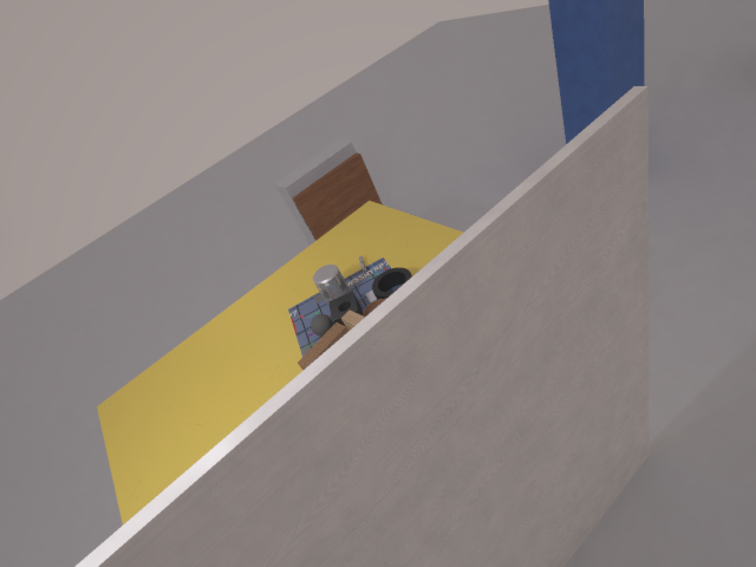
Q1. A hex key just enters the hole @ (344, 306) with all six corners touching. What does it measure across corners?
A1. Around 35 mm

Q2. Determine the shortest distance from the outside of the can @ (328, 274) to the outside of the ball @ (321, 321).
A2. Around 44 mm

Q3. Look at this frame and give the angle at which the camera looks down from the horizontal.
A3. Around 36°

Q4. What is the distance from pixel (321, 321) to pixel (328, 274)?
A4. Around 125 mm

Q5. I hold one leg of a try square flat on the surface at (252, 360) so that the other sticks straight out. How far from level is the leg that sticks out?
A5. Around 90°

